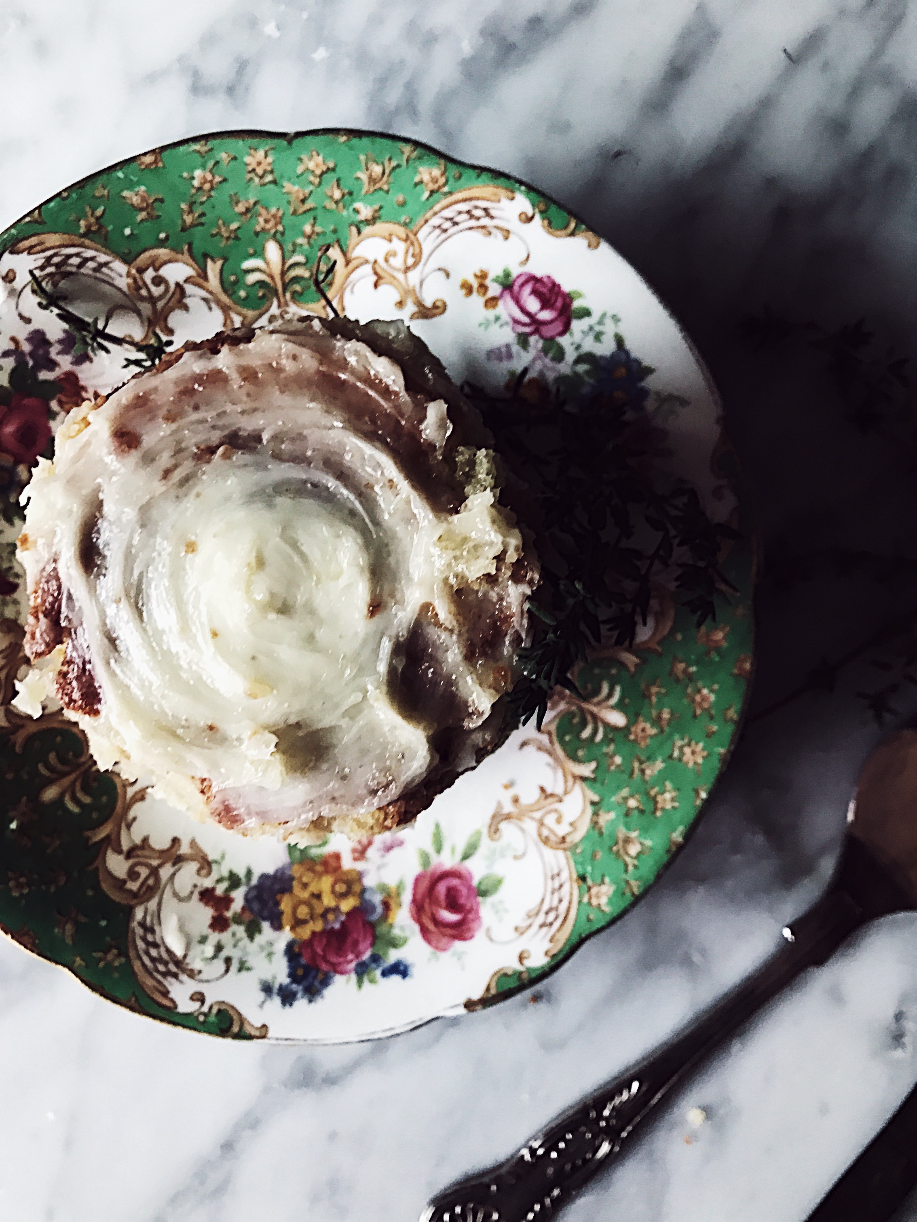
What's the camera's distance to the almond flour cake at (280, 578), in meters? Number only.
0.250
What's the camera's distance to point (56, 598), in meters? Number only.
0.262
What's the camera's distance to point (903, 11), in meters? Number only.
0.316
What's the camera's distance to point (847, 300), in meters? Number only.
0.315
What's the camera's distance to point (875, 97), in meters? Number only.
0.317
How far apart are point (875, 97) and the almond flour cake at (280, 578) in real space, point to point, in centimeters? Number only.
17.5
